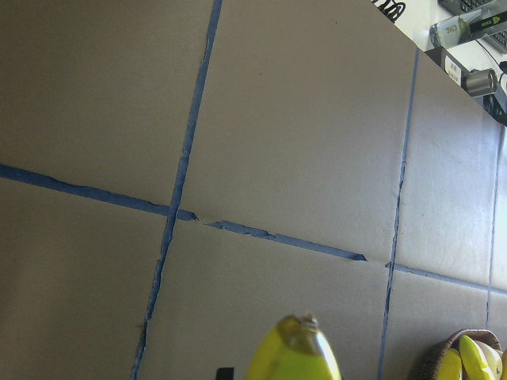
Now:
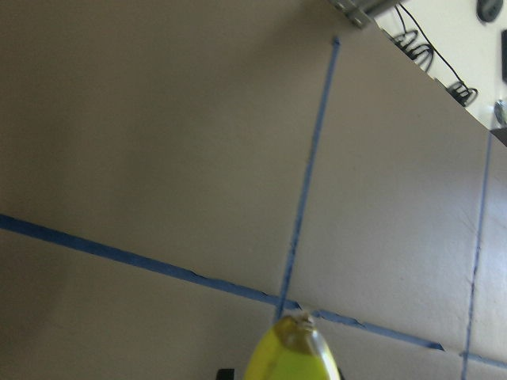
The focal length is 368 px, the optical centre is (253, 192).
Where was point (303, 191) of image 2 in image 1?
[194, 92]
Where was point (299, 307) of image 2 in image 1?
[197, 218]
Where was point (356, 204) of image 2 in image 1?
[261, 110]
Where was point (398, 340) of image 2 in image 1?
[316, 252]
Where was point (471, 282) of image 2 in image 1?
[397, 195]
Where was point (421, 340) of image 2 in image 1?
[342, 252]
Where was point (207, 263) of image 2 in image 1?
[73, 168]
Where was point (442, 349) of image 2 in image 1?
[365, 260]
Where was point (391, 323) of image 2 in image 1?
[308, 235]
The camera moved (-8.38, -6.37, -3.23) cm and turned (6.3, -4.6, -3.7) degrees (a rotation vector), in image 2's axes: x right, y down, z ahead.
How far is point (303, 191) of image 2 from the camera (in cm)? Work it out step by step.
In image 1: (194, 92)
Lens distortion: small
With the camera's turn undone = (194, 92) rotated by (-6.3, 4.6, 3.7) degrees = (230, 133)
Parallax in x = 230 - 303 = -73 px
Pixels from centre = 230 - 253 = -23 px
Depth = (focal length · move right - pixels from centre · move ahead) / parallax = (368 · (-8.38) - (-23) · (-3.23)) / (-73) = (-3083.84 - 74.29) / (-73) = -3158.13 / (-73) = 43.3 cm
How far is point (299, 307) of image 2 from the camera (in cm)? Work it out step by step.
In image 1: (197, 218)
Lens distortion: small
With the camera's turn undone = (197, 218) rotated by (-6.3, 4.6, 3.7) degrees = (224, 256)
Parallax in x = 224 - 299 = -75 px
Pixels from centre = 224 - 253 = -29 px
Depth = (focal length · move right - pixels from centre · move ahead) / parallax = (368 · (-8.38) - (-29) · (-3.23)) / (-75) = (-3083.84 - 93.67) / (-75) = -3177.51 / (-75) = 42.4 cm
